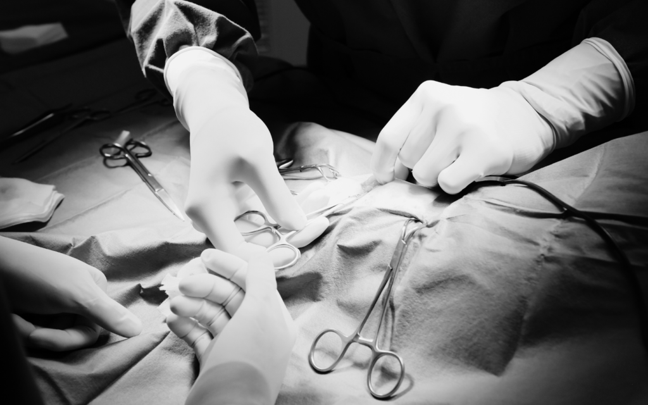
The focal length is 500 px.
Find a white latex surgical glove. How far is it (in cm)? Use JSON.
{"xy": [504, 119], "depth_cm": 42.0}
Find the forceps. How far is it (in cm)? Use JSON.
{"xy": [357, 331], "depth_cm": 33.6}
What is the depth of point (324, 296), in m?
0.377
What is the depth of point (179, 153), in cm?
59.8
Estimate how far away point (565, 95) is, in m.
0.430
